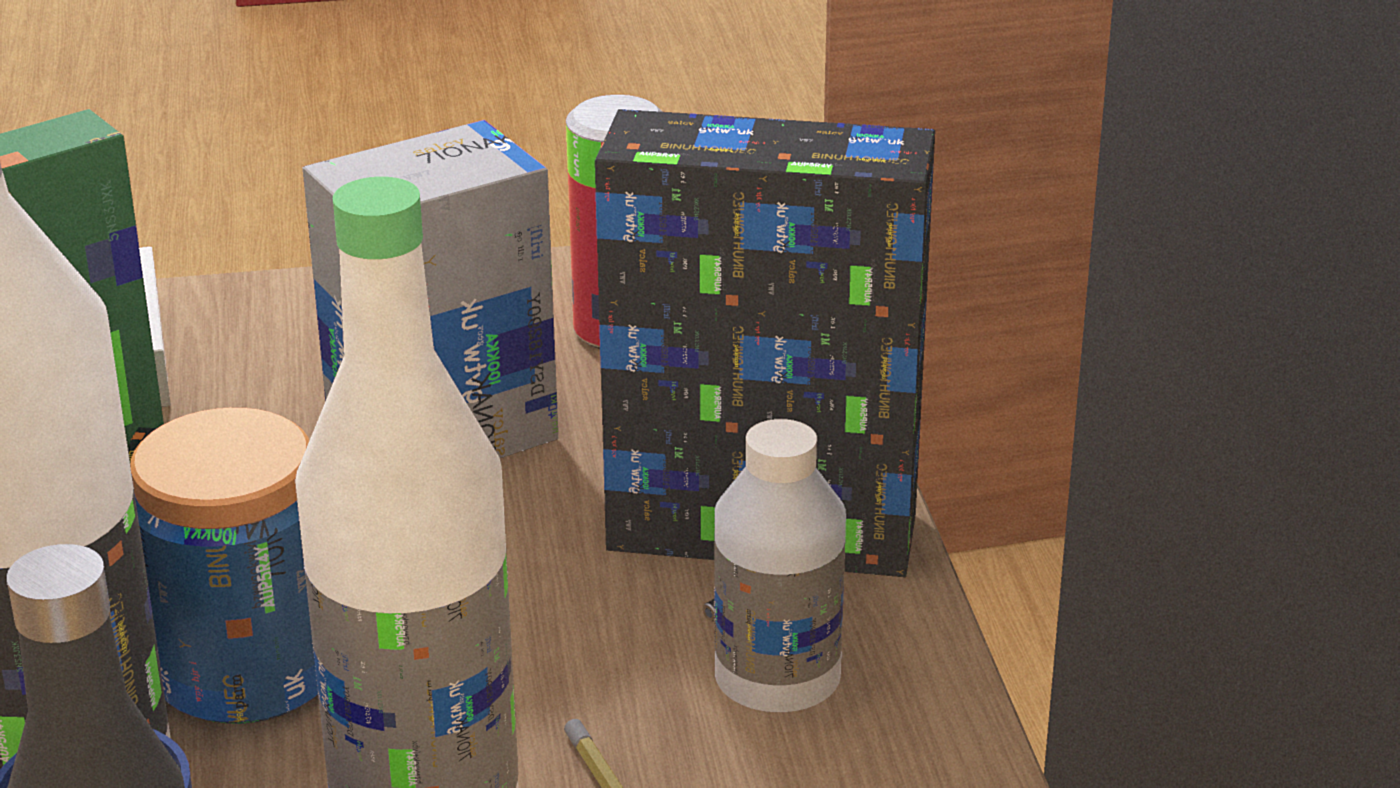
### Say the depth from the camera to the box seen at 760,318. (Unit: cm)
110.8 centimeters

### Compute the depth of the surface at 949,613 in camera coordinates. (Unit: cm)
114.5 centimeters

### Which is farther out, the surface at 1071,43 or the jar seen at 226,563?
the surface at 1071,43

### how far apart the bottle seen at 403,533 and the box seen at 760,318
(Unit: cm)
27.9 centimeters

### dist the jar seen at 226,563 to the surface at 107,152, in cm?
25.7 centimeters

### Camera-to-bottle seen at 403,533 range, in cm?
87.8 centimeters

